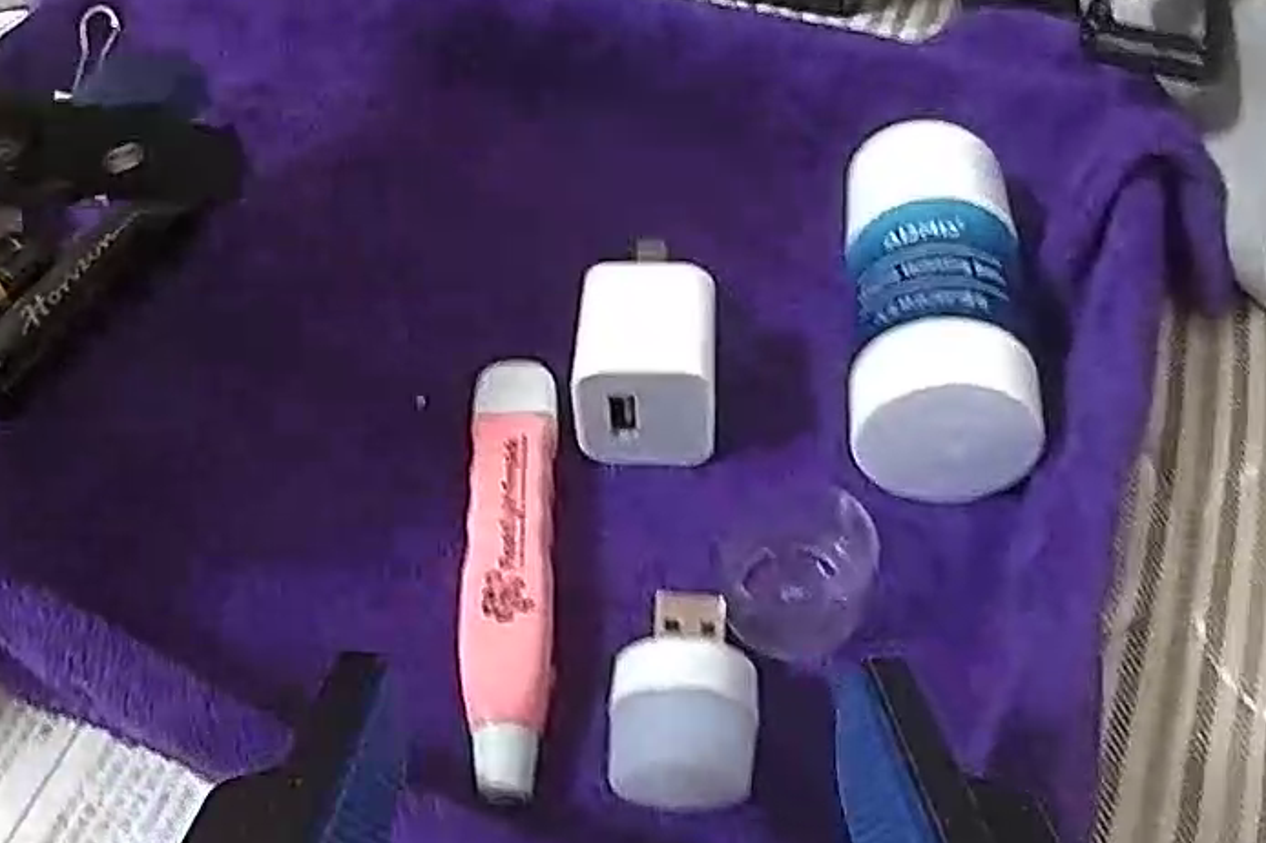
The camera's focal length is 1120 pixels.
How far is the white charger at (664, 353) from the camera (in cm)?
20.1
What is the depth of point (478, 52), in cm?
29.6
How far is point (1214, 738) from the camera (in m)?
0.18
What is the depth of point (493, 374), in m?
0.22
